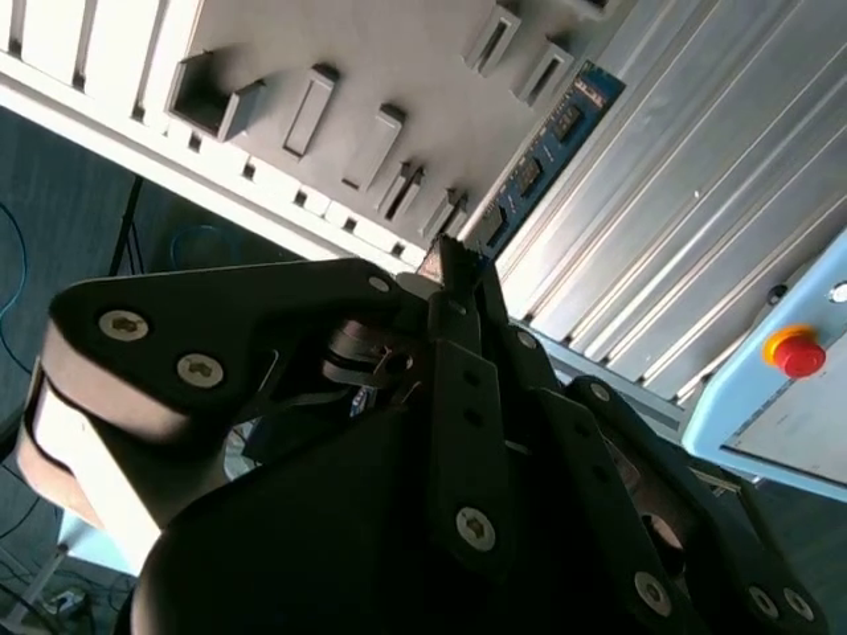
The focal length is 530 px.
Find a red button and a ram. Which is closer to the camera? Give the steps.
Red button: at (793, 351), depth: about 35.7 cm
Ram: at (544, 151), depth: about 14.5 cm
Comparison: 14.5 < 35.7
Closer to the camera: ram
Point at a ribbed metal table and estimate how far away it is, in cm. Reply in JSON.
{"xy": [688, 225], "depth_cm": 37.0}
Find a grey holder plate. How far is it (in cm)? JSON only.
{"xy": [357, 53], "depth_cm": 31.6}
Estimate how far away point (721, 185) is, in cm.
35.3
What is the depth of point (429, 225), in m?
0.369
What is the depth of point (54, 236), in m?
1.338
